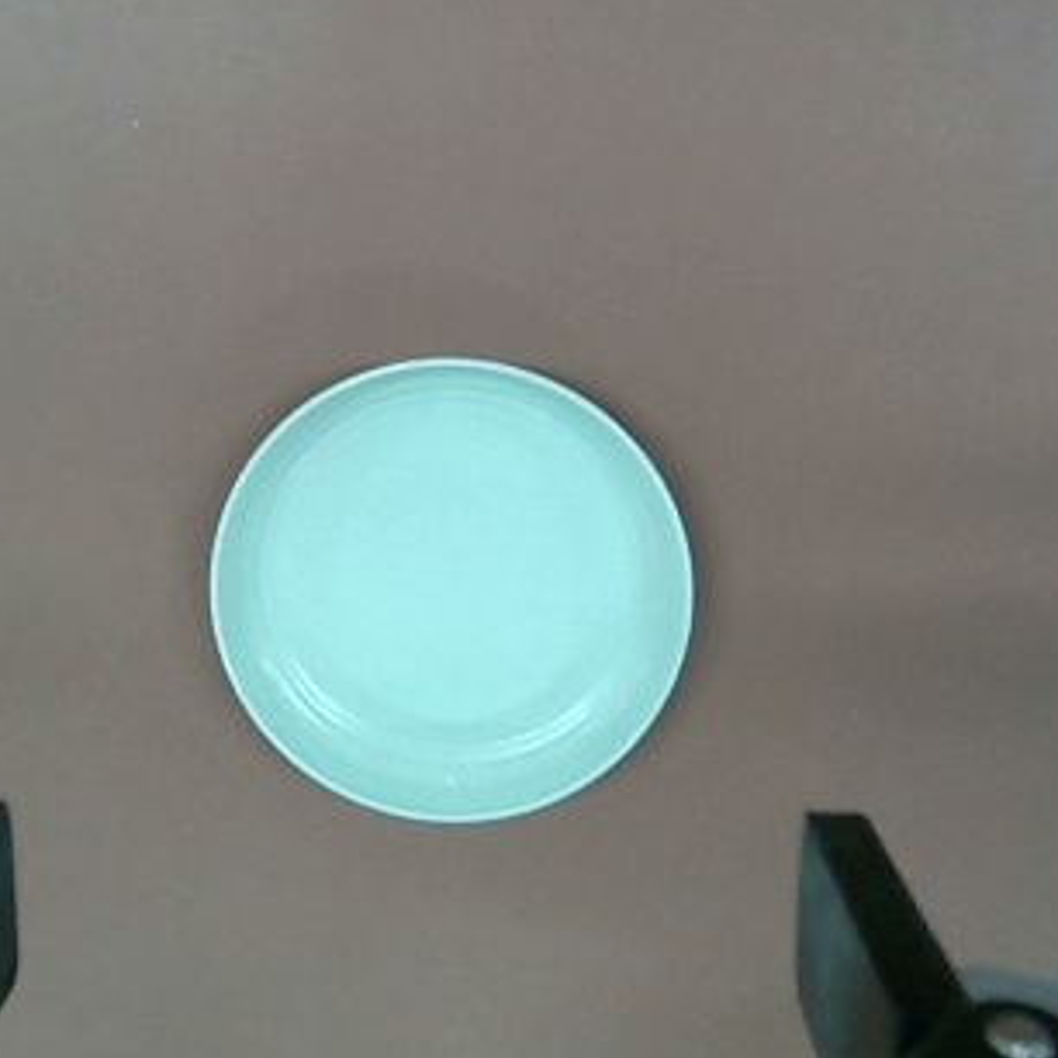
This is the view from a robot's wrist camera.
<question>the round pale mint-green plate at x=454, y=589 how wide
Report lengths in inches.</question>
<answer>7.8 inches</answer>
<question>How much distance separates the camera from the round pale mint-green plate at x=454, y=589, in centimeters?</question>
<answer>56.7 centimeters</answer>
